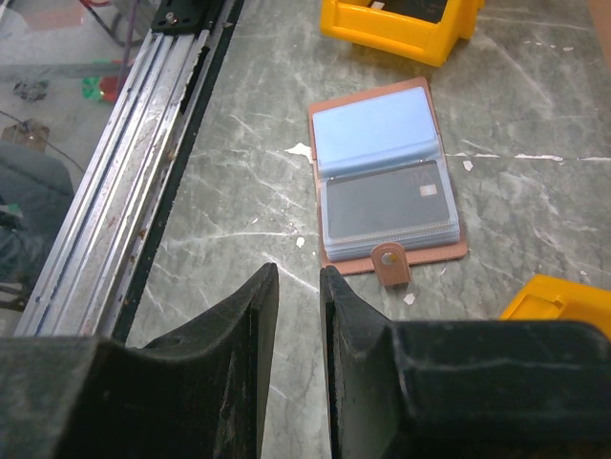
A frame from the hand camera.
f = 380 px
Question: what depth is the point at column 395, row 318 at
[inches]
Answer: 10.2in

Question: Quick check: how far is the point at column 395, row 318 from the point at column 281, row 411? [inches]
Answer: 4.0in

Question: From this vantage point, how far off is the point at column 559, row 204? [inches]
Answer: 10.1in

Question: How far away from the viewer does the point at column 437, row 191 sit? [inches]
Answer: 10.5in

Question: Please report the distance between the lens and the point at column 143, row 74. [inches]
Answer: 17.0in

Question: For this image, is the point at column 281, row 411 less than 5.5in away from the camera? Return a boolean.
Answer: False

